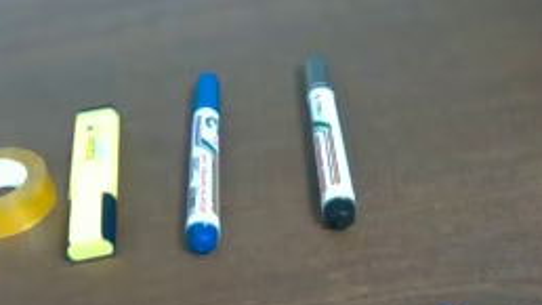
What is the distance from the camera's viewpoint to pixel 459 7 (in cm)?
47.7

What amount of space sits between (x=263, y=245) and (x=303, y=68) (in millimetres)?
154

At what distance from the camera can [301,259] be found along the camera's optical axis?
310 millimetres

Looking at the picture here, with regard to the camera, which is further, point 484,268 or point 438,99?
point 438,99

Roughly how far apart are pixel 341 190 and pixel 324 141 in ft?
0.128

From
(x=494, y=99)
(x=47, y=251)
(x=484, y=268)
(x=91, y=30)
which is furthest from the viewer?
(x=91, y=30)

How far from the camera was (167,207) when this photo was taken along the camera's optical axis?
34.7 centimetres

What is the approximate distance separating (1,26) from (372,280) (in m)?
0.382

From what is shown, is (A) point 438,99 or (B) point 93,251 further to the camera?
(A) point 438,99

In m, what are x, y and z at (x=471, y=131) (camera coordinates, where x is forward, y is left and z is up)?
(0.371, -0.106, 0.010)

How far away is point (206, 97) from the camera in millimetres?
398

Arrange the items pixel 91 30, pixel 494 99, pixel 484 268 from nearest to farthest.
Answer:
pixel 484 268 → pixel 494 99 → pixel 91 30

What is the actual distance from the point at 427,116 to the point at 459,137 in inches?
0.98

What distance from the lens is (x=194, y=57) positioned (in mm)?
462

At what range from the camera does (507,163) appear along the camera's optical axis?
1.143 ft

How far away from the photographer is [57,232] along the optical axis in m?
0.341

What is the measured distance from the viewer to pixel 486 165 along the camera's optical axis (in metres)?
0.349

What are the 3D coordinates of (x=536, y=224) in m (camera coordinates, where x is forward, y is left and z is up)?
(0.314, -0.120, -0.033)

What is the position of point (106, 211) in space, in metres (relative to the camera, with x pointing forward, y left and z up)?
(0.330, 0.081, -0.029)

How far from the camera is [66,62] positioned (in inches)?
18.74

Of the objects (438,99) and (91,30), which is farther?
(91,30)

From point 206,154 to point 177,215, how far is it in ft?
0.117

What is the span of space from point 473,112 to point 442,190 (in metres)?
0.067
